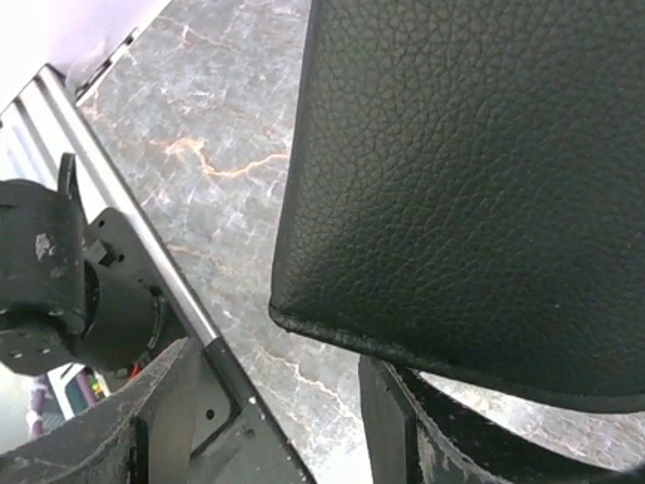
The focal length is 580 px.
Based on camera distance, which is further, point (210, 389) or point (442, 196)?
point (210, 389)

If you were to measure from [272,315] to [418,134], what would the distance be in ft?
0.165

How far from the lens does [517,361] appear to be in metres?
0.112

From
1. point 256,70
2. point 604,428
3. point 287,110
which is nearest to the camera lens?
point 604,428

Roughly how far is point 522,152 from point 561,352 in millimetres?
38

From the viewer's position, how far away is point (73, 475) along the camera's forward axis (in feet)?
0.213

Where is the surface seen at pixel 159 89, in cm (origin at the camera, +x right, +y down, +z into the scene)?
(-13.1, -12.2, 46.7)

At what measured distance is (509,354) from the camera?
11.2 cm

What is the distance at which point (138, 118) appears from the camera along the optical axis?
18.38 inches

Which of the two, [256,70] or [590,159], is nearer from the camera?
[590,159]

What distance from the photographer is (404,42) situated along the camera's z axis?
102 mm

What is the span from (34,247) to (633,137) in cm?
25.7

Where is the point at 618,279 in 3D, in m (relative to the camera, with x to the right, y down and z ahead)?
(0.051, 0.007, 0.103)

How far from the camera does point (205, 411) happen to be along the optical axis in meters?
0.335

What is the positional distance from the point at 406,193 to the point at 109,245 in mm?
349

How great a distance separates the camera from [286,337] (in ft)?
1.118

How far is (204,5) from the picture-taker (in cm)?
48.0

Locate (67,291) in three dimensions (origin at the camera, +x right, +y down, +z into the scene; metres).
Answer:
(-0.124, 0.024, 0.275)

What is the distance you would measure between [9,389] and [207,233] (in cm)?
20.2

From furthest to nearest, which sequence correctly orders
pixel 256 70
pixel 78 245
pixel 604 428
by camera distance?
1. pixel 256 70
2. pixel 78 245
3. pixel 604 428

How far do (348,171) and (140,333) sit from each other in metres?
0.276

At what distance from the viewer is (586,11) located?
9.3cm

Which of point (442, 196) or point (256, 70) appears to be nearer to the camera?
point (442, 196)
